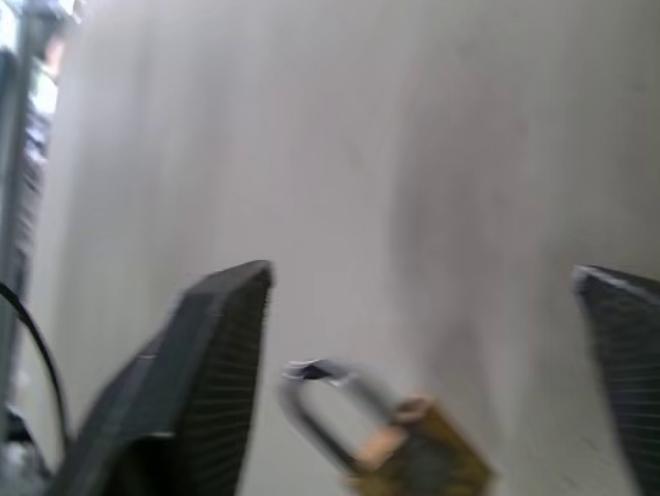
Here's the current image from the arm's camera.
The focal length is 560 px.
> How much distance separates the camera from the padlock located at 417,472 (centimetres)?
Estimated at 10.7cm.
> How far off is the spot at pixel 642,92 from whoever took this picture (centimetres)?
I'd estimate 9.1cm.
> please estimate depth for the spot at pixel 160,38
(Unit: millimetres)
I'd estimate 276mm.
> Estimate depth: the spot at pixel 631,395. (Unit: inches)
Roughly 3.1in from the viewpoint.
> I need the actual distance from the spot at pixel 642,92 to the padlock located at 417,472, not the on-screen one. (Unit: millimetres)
About 80mm, straight-line.
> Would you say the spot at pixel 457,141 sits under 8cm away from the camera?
nope
